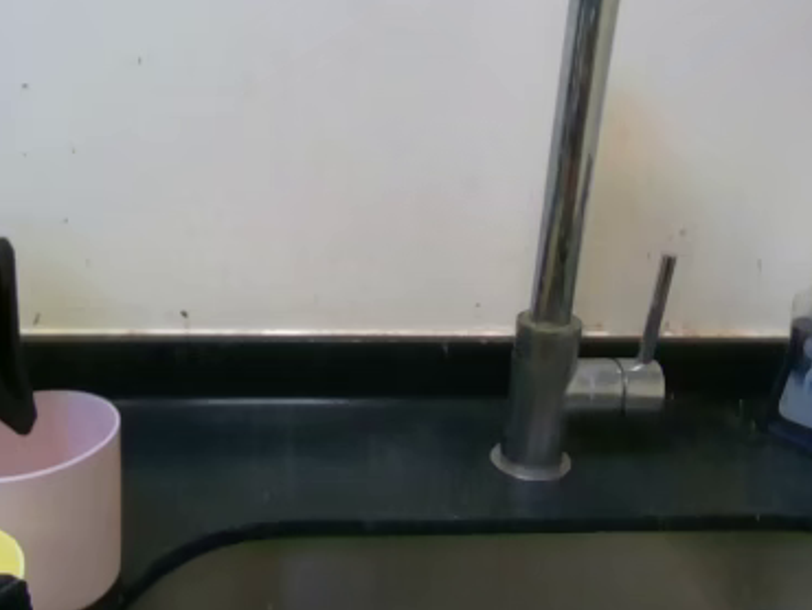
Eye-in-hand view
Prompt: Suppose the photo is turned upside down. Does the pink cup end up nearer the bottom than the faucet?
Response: no

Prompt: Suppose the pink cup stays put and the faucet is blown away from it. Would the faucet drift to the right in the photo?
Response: yes

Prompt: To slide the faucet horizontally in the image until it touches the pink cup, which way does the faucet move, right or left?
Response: left

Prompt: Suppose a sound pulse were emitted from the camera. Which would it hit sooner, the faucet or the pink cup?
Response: the pink cup

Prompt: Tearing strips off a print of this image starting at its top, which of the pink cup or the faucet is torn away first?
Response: the faucet

